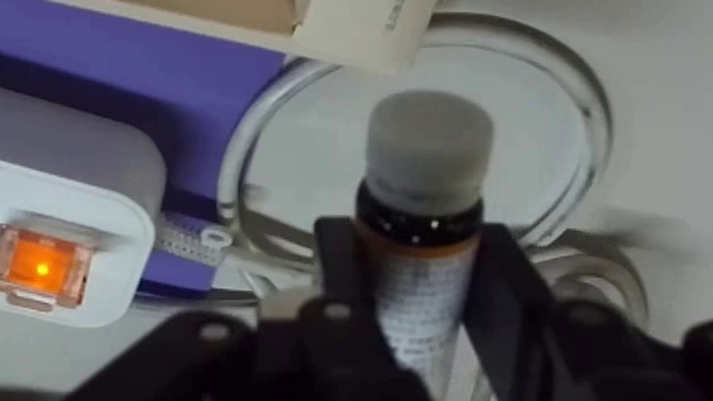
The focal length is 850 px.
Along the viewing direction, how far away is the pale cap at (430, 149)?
around 149 millimetres
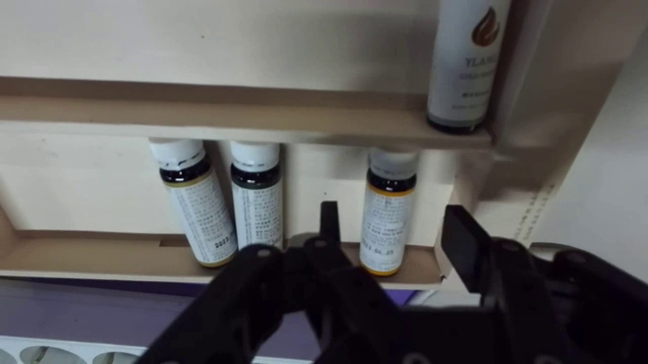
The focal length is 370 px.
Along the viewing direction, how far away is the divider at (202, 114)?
around 158 millimetres
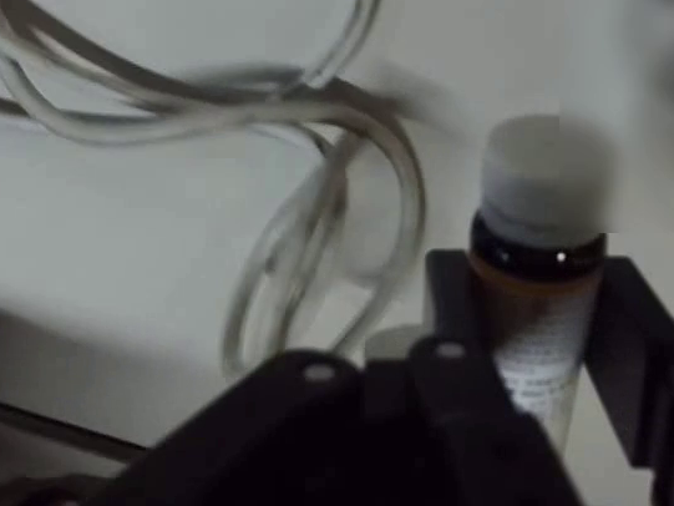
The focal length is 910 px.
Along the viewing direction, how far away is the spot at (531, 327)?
around 155 millimetres
